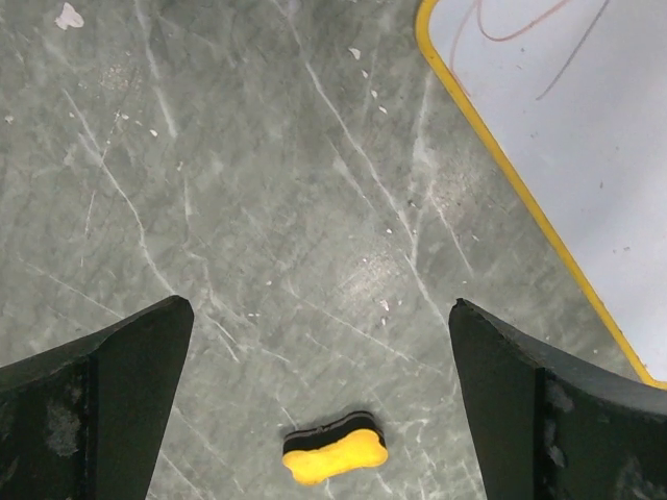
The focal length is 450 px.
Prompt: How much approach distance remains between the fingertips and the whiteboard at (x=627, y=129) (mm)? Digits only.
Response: 116

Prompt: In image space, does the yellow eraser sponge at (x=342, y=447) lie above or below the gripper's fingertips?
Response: below

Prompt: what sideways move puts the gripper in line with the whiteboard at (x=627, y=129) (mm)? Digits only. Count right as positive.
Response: +156

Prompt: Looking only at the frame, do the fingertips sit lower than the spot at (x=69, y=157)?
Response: yes

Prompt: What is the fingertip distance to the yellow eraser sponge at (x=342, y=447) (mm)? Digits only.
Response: 201

